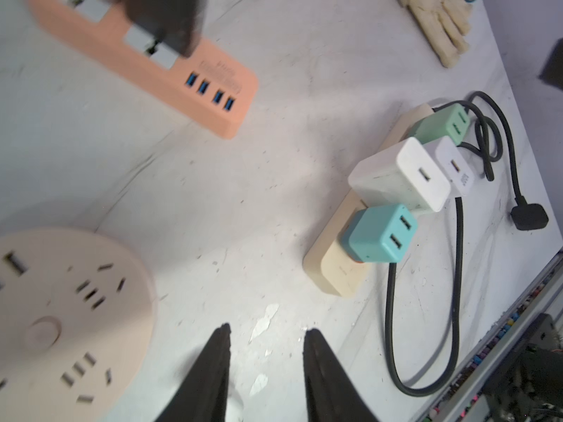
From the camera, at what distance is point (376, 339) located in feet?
0.836

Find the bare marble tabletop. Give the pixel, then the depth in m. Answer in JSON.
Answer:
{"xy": [194, 204], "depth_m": 0.192}

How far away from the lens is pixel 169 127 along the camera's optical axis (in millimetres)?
191

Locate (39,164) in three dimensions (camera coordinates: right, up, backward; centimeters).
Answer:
(-16.3, 2.9, -15.2)

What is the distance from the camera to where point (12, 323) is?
0.387 feet

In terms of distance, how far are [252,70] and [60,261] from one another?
0.210m

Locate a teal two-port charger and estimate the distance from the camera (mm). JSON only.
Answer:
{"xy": [376, 233], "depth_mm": 182}

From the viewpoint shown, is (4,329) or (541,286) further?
(541,286)

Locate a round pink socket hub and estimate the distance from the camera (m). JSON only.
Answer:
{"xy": [30, 310], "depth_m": 0.122}

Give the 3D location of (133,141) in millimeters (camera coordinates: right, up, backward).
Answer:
(-114, 50, -178)

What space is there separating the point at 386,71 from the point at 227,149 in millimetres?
249

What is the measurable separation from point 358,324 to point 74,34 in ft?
1.068

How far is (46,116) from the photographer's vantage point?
0.156 meters

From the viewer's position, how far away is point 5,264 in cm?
12.0

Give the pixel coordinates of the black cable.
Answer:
(389, 328)

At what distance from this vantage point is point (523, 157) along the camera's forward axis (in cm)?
45.3

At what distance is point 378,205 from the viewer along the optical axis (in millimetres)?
219

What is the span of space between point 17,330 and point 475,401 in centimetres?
46.0

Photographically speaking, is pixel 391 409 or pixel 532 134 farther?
pixel 532 134

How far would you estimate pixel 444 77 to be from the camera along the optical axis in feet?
1.237

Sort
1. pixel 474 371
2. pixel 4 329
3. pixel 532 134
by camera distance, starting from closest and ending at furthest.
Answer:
pixel 4 329
pixel 474 371
pixel 532 134
